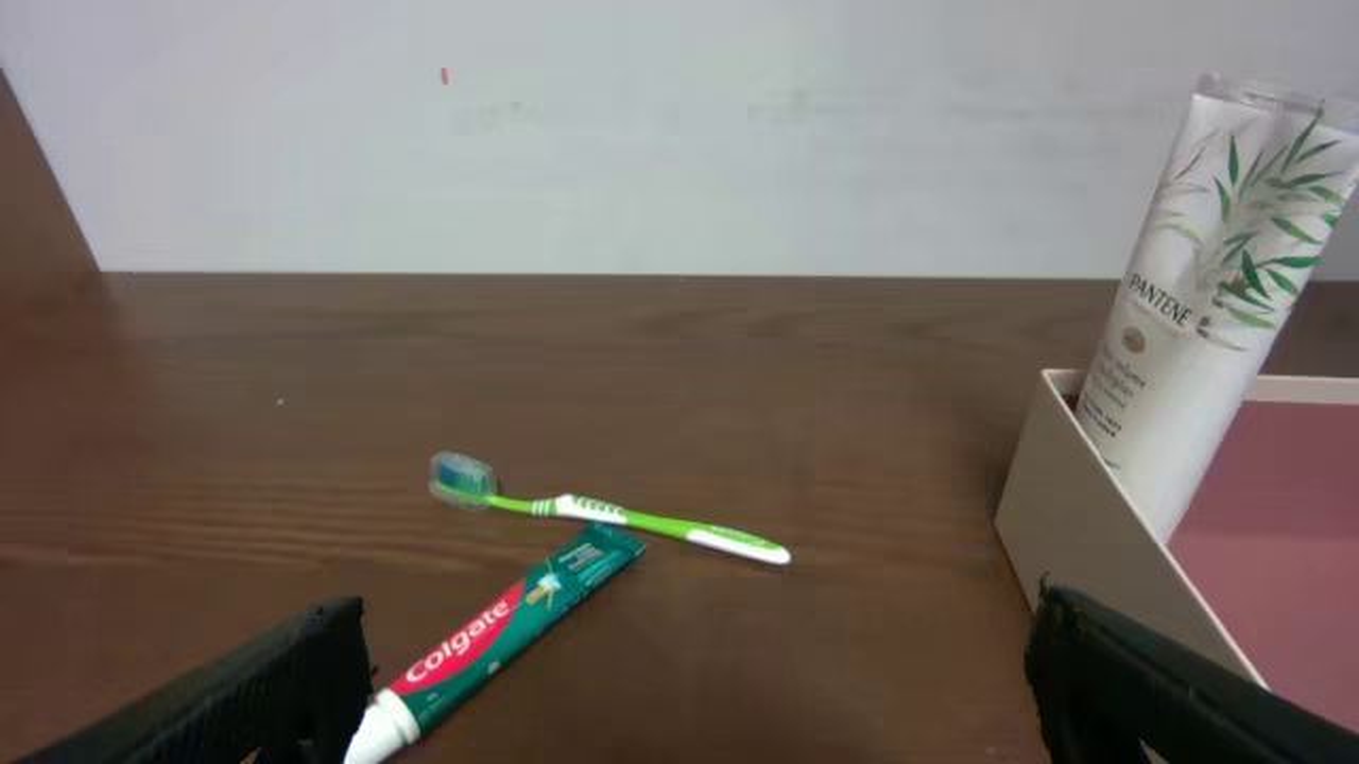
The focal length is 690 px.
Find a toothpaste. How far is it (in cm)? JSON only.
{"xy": [440, 680], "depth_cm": 25.5}
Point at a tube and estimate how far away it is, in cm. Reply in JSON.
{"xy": [1262, 168], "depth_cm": 20.7}
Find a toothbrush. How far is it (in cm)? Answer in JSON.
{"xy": [459, 476], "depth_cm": 35.7}
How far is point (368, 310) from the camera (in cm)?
56.5
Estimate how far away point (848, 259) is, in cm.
60.8
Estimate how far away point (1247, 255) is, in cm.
20.9
